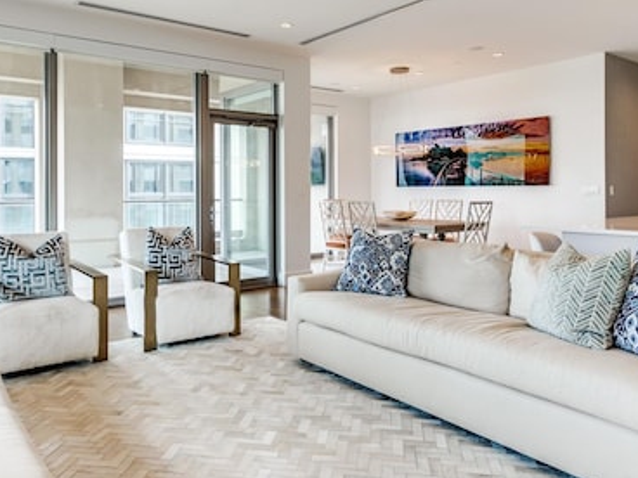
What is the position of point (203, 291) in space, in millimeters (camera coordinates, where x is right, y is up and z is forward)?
(-893, -396, 4209)

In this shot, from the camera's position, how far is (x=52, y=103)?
4.98m

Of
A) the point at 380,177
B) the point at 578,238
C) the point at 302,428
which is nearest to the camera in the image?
the point at 302,428

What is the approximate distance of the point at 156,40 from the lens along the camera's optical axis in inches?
212

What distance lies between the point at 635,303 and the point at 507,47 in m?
4.59

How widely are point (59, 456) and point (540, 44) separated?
5924 mm

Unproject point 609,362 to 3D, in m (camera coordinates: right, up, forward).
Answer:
(1.13, -0.48, 2.12)

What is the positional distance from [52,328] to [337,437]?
6.82 ft

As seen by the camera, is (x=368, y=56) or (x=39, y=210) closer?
(x=39, y=210)

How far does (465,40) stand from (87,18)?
154 inches

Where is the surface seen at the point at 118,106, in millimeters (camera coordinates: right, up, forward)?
(-2050, 1368, 5387)

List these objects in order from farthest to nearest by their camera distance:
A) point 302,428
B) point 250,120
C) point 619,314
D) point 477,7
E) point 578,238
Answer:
point 250,120 → point 477,7 → point 578,238 → point 302,428 → point 619,314

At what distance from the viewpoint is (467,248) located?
3.27 m

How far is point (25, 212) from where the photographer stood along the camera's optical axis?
16.4 ft

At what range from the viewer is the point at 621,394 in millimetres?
1983

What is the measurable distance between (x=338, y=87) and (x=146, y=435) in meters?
6.92

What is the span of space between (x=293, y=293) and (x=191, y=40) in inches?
133

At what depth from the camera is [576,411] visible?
217 centimetres

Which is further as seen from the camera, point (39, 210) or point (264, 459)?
point (39, 210)

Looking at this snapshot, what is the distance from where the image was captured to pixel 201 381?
3.42 m

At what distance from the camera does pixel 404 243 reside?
3.56 meters

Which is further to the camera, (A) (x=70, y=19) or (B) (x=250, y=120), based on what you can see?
(B) (x=250, y=120)

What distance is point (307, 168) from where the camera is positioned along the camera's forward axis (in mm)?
6620
